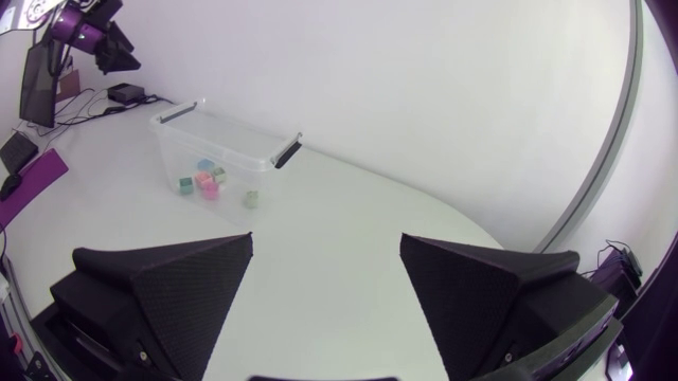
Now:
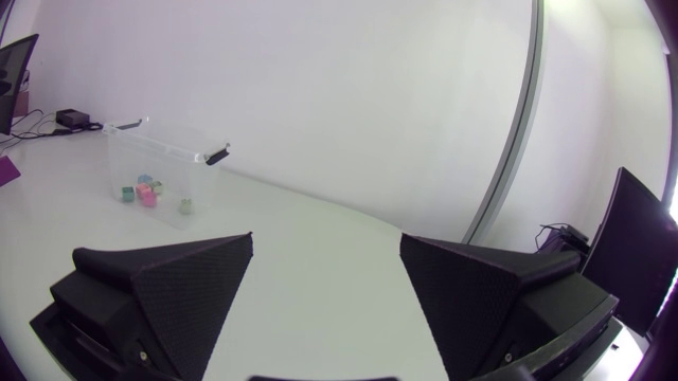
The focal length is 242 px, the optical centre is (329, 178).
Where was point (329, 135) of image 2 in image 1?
[415, 116]
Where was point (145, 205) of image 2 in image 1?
[205, 198]
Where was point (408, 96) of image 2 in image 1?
[503, 80]
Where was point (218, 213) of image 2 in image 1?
[288, 205]
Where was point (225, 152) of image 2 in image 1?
[297, 145]
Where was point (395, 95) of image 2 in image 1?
[490, 77]
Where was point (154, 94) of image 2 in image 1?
[213, 64]
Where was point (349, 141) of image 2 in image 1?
[436, 123]
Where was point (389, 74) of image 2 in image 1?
[484, 52]
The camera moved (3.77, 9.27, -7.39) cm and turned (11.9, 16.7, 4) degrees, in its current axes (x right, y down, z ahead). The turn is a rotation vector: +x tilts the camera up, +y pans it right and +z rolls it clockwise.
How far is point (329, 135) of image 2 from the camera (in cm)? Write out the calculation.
Match in image 1: (415, 116)
Lens distortion: too large to triangulate
Depth by eye ≈ 78.8 cm
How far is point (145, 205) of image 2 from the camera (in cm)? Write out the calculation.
Match in image 1: (205, 198)
Lens distortion: too large to triangulate
Depth by eye ≈ 42.3 cm
